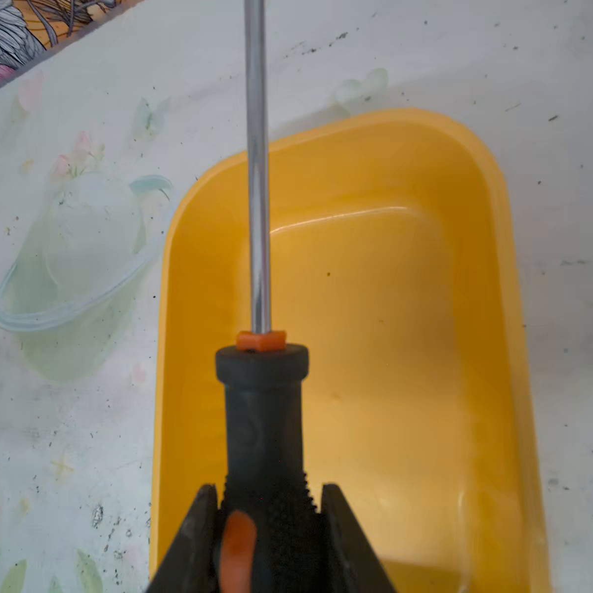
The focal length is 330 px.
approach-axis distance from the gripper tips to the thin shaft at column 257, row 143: 0.03 meters
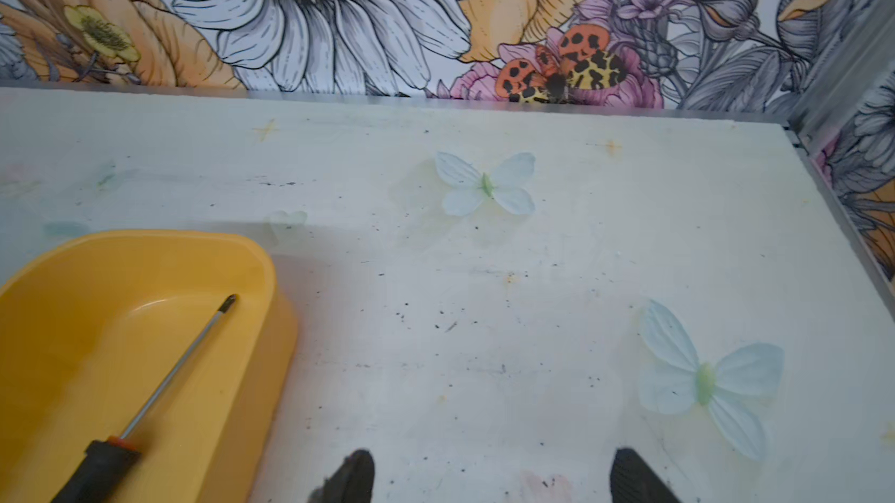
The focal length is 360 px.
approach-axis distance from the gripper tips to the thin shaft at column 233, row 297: 0.17 meters
